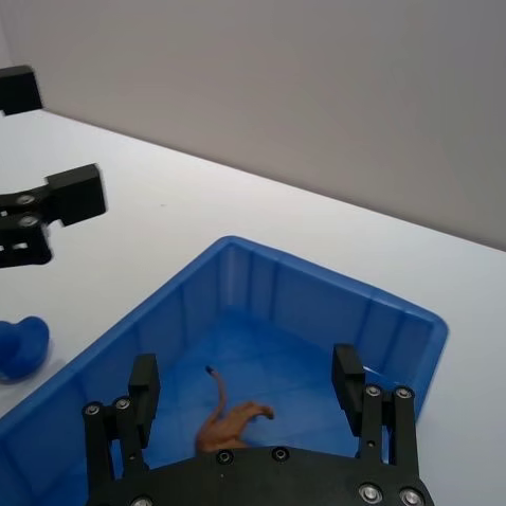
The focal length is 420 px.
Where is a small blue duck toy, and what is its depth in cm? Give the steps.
Pixel: (14, 350)
Opposite edges: (12, 323), (12, 382)
Size in pixels = 382 - 323 = 59 px
Actual size: about 4.4 cm
Distance from the camera = focal length * actual size / size in pixels = 420 * 4.4 / 59 = 31.3 cm
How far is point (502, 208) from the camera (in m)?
0.442
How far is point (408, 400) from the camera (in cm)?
14.6
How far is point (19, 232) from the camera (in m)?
0.129
